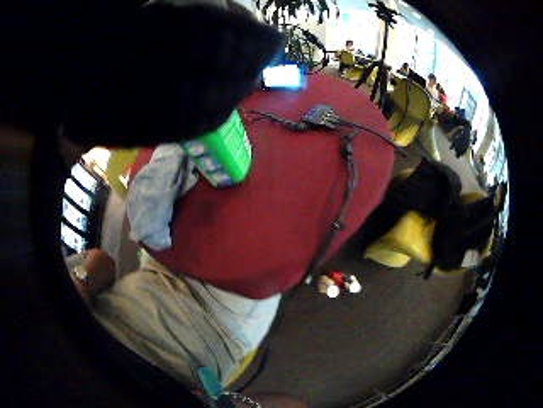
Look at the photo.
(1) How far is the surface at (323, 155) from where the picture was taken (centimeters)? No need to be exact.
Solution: Estimated at 20 cm.
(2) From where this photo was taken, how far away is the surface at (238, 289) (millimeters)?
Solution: It's roughly 146 mm from the lens.
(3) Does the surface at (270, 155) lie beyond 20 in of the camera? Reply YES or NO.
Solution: NO.
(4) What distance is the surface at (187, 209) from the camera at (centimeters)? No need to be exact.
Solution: The camera is 19 cm from the surface at (187, 209).
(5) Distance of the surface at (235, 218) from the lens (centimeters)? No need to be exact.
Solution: It's roughly 17 cm from the lens.
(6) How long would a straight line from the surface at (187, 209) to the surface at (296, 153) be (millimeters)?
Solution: It comes to 208 mm.
